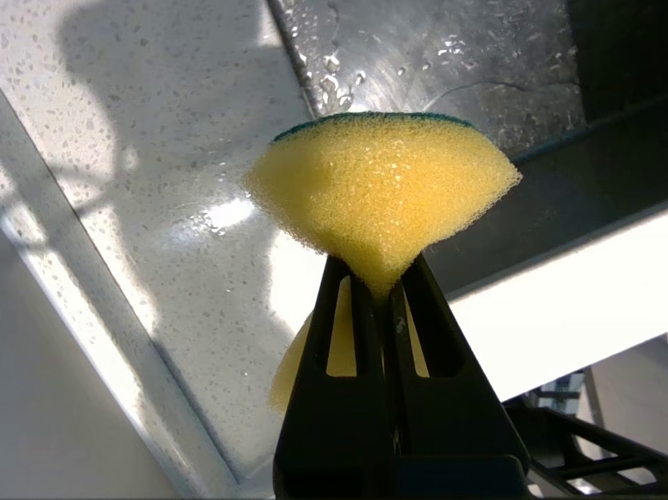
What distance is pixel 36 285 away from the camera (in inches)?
10.96

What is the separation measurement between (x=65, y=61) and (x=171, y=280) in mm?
147

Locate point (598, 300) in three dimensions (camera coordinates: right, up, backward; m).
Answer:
(0.197, -0.038, -0.341)

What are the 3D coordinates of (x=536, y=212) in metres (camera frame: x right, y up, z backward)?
(0.174, 0.032, -0.393)

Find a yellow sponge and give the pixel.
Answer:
(377, 192)

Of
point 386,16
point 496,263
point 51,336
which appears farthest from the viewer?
point 386,16

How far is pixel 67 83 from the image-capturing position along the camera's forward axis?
0.275m

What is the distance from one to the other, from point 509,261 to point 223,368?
8.93 inches

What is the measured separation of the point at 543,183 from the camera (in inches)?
17.23

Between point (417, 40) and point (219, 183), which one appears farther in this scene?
point (417, 40)

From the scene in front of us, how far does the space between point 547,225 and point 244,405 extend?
0.904 feet

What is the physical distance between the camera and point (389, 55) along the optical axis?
0.503 m

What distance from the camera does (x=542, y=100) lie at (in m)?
0.530

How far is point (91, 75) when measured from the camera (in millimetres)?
275

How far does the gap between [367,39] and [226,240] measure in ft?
1.001

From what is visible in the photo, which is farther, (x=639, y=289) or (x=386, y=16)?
(x=386, y=16)

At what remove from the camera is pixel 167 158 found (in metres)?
0.294

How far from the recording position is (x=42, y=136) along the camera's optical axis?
281 millimetres
